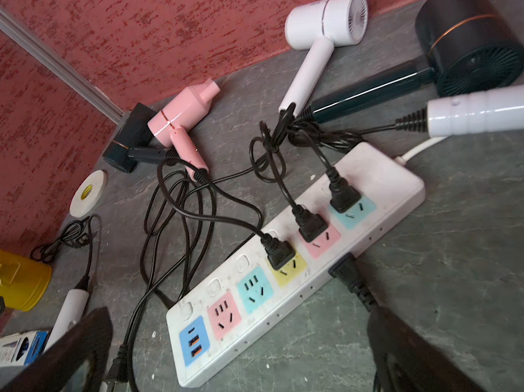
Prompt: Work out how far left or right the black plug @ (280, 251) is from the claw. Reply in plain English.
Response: The lateral move that lines the hand up with the black plug @ (280, 251) is 1.6 inches right.

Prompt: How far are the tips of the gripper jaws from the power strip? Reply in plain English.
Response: From the fingertips, the distance to the power strip comes to 7.3 inches.

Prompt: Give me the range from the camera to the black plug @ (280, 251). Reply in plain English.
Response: The distance from the camera to the black plug @ (280, 251) is 10.1 inches.

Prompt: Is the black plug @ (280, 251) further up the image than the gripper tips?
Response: Yes.

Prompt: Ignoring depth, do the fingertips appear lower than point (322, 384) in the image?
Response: No.

